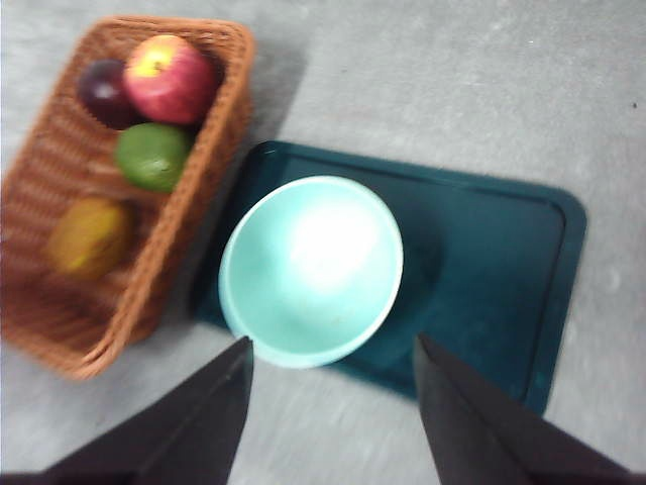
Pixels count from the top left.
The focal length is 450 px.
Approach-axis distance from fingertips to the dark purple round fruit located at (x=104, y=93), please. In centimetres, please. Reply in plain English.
The dark purple round fruit located at (x=104, y=93) lies ahead of the gripper tips, along the gripper axis, by 29.2 cm.
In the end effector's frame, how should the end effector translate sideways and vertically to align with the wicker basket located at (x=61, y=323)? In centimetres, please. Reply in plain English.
To line the gripper up with the wicker basket located at (x=61, y=323) in its own frame, it should move 21.5 cm to the left and 12.1 cm down.
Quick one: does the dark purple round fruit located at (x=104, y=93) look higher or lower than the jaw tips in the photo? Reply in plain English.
In the photo, the dark purple round fruit located at (x=104, y=93) appears higher than the jaw tips.
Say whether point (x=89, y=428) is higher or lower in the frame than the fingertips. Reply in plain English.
Point (x=89, y=428) is lower in the frame.
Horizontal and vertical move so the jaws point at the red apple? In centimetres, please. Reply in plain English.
To aim the arm at the red apple, jog it 12.6 cm to the left and 6.0 cm up.
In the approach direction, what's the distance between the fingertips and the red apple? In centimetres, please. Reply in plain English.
The remaining forward travel before the fingers are even with the red apple is 27.5 cm.
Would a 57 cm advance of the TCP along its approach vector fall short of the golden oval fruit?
no
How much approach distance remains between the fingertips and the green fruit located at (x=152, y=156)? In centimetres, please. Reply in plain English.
To be level with the green fruit located at (x=152, y=156), the gripper must still advance 25.2 cm.
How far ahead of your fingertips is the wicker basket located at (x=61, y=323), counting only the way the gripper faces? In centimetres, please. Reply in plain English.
Counting only the direction the gripper points, the wicker basket is ahead of the jaw tips by 21.2 cm.
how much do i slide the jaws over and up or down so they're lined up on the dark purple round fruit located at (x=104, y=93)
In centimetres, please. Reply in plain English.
Relative to where the gripper currently aims, the dark purple round fruit located at (x=104, y=93) lies 18.7 cm to the left and 4.9 cm up.
